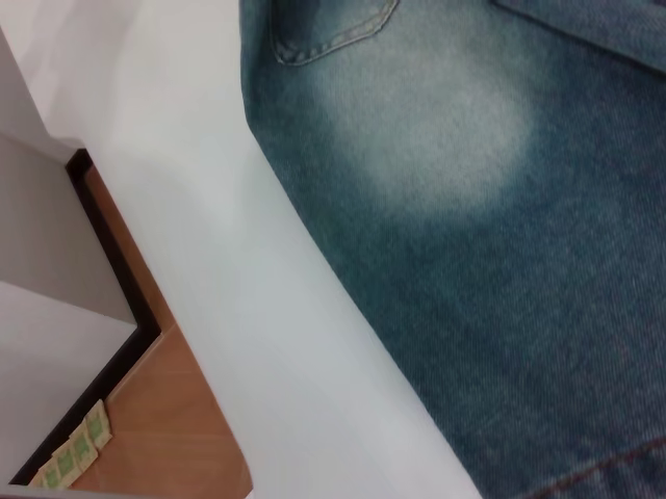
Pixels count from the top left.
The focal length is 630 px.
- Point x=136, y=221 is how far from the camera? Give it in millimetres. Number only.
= 389
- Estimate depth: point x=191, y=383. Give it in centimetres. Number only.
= 135.3
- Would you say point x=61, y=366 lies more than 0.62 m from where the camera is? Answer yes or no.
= Yes
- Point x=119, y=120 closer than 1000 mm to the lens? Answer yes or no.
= Yes
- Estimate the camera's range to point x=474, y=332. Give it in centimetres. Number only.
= 23.4
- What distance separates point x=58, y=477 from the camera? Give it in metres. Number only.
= 1.477
